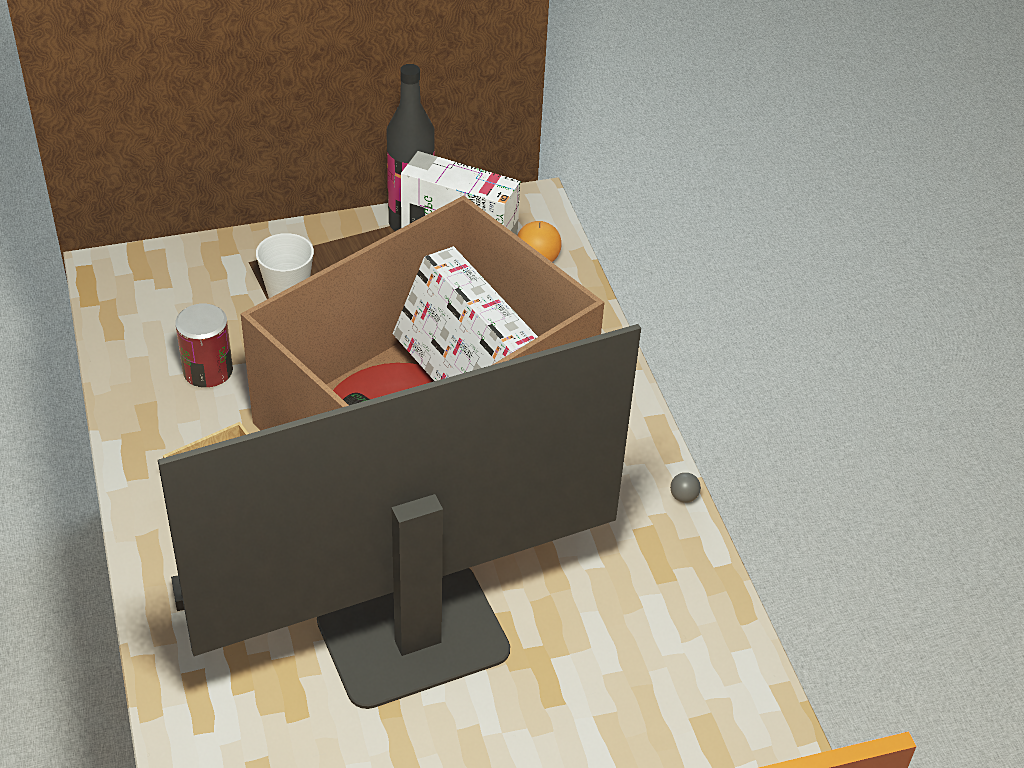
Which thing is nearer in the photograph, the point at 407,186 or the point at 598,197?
the point at 407,186

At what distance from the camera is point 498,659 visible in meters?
2.085

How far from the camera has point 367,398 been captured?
2.327 metres

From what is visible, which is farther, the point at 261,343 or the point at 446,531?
the point at 261,343

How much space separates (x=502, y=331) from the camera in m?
2.253

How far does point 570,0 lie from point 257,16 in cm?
220.9

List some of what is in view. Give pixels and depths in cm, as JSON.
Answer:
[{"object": "box", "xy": [457, 319], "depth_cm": 229.4}, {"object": "ball", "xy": [685, 487], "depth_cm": 226.3}]

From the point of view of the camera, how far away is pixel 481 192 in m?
2.422

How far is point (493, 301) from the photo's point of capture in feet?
7.509

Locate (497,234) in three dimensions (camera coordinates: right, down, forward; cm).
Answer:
(-2.1, -21.8, 236.6)

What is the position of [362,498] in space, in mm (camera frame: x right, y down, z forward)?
(-173, 132, 1873)

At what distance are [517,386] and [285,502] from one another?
11.52 inches

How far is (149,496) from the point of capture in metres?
2.264

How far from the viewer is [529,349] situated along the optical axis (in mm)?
2186

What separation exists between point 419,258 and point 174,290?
42.6 centimetres

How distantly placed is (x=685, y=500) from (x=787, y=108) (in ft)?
7.496

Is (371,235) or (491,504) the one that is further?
(371,235)

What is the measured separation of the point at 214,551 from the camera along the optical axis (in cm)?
183.0
